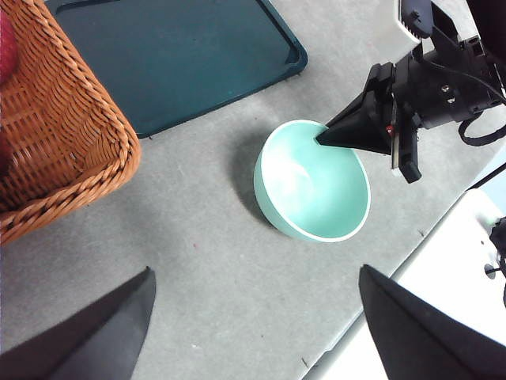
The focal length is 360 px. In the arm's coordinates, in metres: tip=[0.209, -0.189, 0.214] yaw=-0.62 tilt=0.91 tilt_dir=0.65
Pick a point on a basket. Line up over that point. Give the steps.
Basket: pixel (54, 135)
Spot straight below the gripper: (172, 339)
Error right in the picture ≈ -0.115 m
Error up in the picture ≈ 0.149 m
Picture right, in the arm's axes = (cos(yaw), sin(yaw)) = (cos(-0.62), sin(-0.62)) = (0.814, -0.581)
Picture up, in the arm's axes = (-sin(yaw), cos(yaw)) = (0.581, 0.814)
Move = error right × picture right + error up × picture up = -0.115 × (0.814, -0.581) + 0.149 × (0.581, 0.814) = (-0.007, 0.188) m
Goal = tip + move = (0.209, -0.189) + (-0.007, 0.188) = (0.202, -0.001) m
Length of the move = √((-0.007)² + 0.188²) = 0.188 m
Lined up to begin with (within 0.02 m)? 0.188 ≥ 0.02, so no
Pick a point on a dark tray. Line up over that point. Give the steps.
Dark tray: pixel (183, 55)
Spot straight below the gripper: (172, 339)
Error right in the picture ≈ -0.023 m (measured in the arm's xy plane; from this camera angle, the point appears right of the landing spot)
Error up in the picture ≈ 0.282 m
Picture right, in the arm's axes = (cos(yaw), sin(yaw)) = (cos(-0.62), sin(-0.62)) = (0.814, -0.581)
Picture up, in the arm's axes = (-sin(yaw), cos(yaw)) = (0.581, 0.814)
Move = error right × picture right + error up × picture up = -0.023 × (0.814, -0.581) + 0.282 × (0.581, 0.814) = (0.145, 0.243) m
Goal = tip + move = (0.209, -0.189) + (0.145, 0.243) = (0.354, 0.054) m
Length of the move = √(0.145² + 0.243²) = 0.283 m
Lined up to begin with (within 0.02 m)? 0.283 ≥ 0.02, so no
